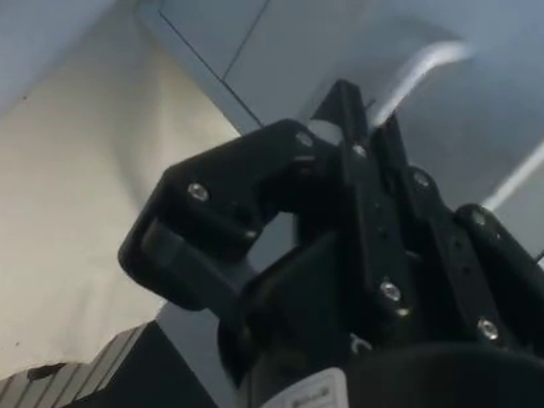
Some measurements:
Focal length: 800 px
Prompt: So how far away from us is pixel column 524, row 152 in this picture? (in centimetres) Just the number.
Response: 42.4

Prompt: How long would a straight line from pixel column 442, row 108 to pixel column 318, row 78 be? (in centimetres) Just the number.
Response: 8.8

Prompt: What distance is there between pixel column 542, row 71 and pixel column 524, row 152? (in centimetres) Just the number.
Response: 4.1

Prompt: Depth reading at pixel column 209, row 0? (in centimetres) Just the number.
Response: 54.9

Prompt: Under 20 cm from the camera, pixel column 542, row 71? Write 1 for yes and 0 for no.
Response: 0

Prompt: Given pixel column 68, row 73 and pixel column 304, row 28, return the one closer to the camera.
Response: pixel column 304, row 28

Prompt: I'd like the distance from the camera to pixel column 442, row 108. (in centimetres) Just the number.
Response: 45.0

